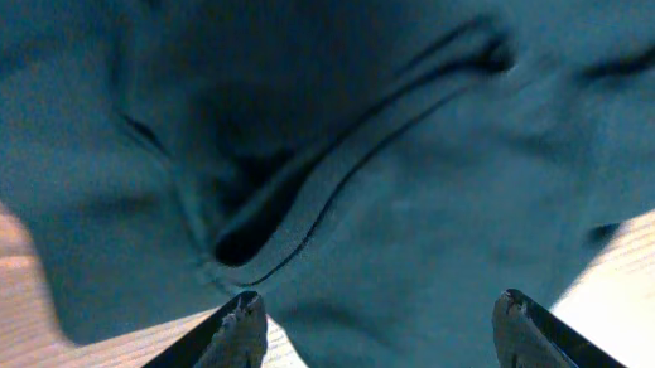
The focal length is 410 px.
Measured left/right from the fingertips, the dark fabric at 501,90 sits 5.2 cm right.
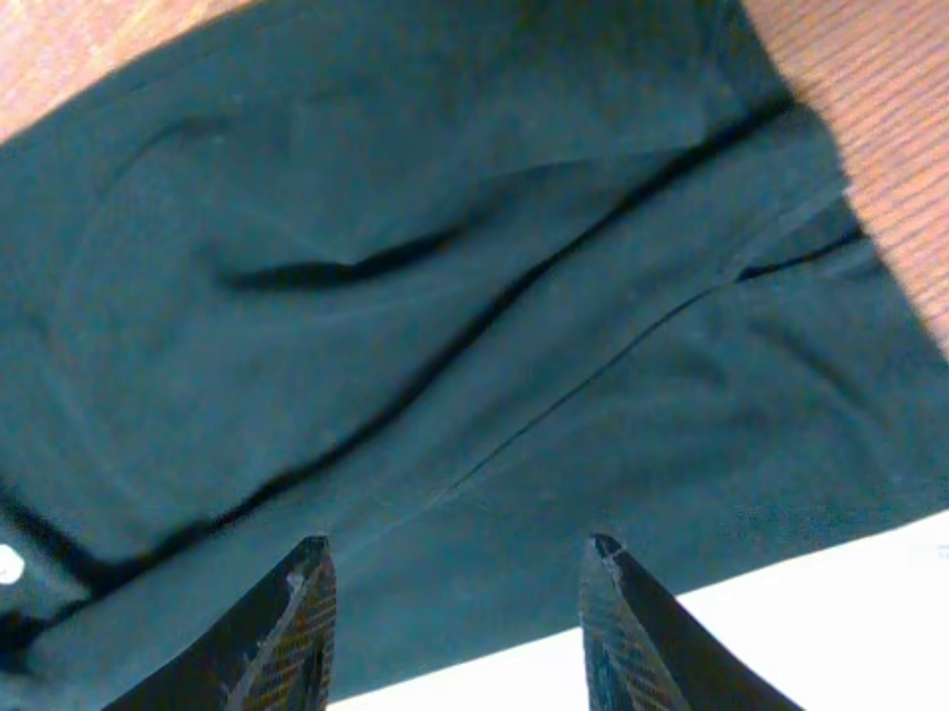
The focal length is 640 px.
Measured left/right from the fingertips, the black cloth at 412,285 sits 1.9 cm left.
